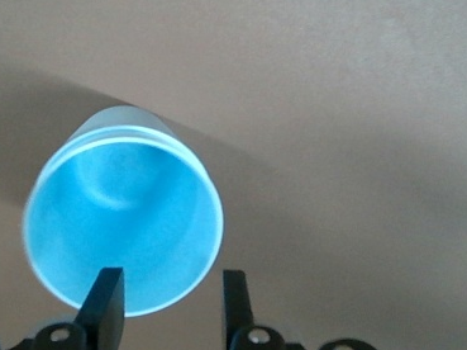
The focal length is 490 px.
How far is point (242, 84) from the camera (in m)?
0.281
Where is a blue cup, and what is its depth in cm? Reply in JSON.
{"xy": [124, 199], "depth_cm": 28.4}
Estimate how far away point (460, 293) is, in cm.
34.0
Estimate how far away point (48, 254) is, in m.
0.208
